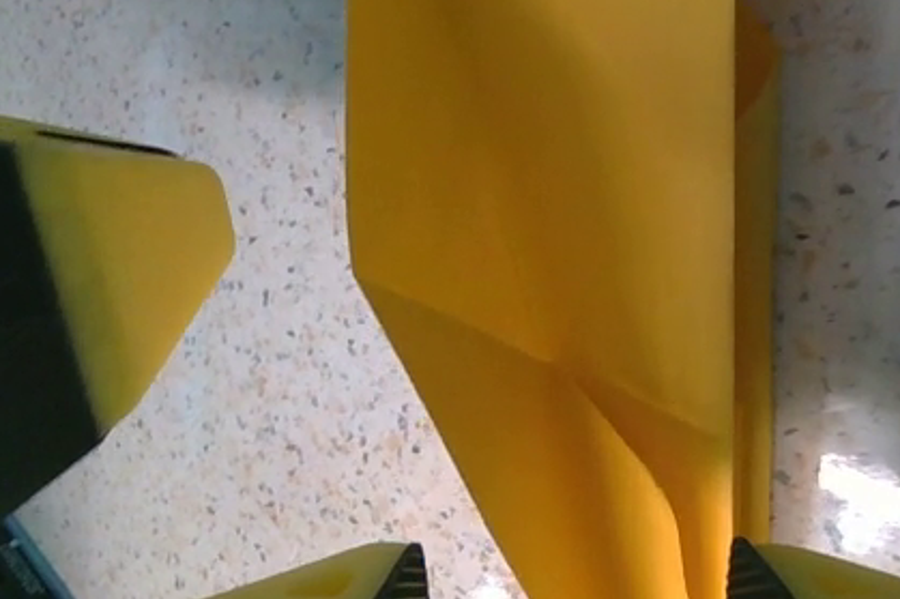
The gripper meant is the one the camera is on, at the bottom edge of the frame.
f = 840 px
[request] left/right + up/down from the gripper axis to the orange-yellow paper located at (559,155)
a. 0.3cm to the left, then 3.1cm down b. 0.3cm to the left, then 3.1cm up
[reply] b
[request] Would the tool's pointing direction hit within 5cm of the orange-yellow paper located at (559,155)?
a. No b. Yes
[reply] b
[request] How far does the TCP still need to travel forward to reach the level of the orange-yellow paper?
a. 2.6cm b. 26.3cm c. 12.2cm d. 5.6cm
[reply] d
